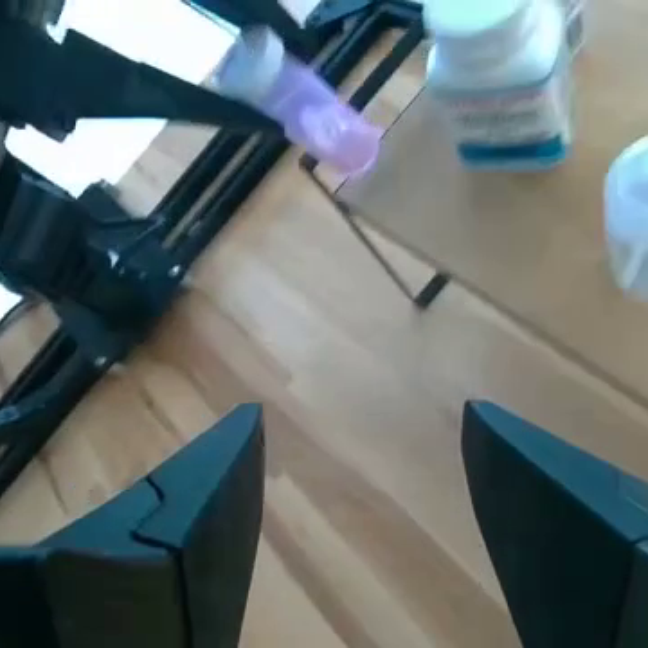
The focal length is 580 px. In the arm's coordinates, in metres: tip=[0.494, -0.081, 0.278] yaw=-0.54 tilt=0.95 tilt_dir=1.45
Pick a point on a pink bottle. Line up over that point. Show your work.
Pink bottle: at (263, 78)
Spot straight below the gripper: (581, 557)
Gap right in the picture: about -0.050 m
Gap up in the picture: about 0.149 m
Picture right, in the arm's axes = (cos(yaw), sin(yaw)) = (cos(-0.54), sin(-0.54)) = (0.858, -0.514)
Picture up, in the arm's axes = (-sin(yaw), cos(yaw)) = (0.514, 0.858)
Move = gap right * picture right + gap up * picture up = -0.050 * (0.858, -0.514) + 0.149 * (0.514, 0.858) = (0.034, 0.154) m
Target = tip + move = (0.494, -0.081) + (0.034, 0.154) = (0.528, 0.073) m
Length of the move = sqrt(0.034^2 + 0.154^2) = 0.158 m
Lined up to begin with (within 0.02 m)? 0.158 >= 0.02, so no
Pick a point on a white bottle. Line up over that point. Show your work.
White bottle: at (499, 53)
Spot straight below the gripper: (581, 557)
Gap right in the picture: about 0.031 m (measured in the arm's xy plane; from this camera angle, the point appears left of the landing spot)
Gap up in the picture: about 0.145 m
Picture right, in the arm's axes = (cos(yaw), sin(yaw)) = (cos(-0.54), sin(-0.54)) = (0.858, -0.514)
Picture up, in the arm's axes = (-sin(yaw), cos(yaw)) = (0.514, 0.858)
Move = gap right * picture right + gap up * picture up = 0.031 * (0.858, -0.514) + 0.145 * (0.514, 0.858) = (0.101, 0.108) m
Target = tip + move = (0.494, -0.081) + (0.101, 0.108) = (0.595, 0.027) m
Length of the move = sqrt(0.101^2 + 0.108^2) = 0.148 m
Lined up to begin with (within 0.02 m)? 0.148 >= 0.02, so no
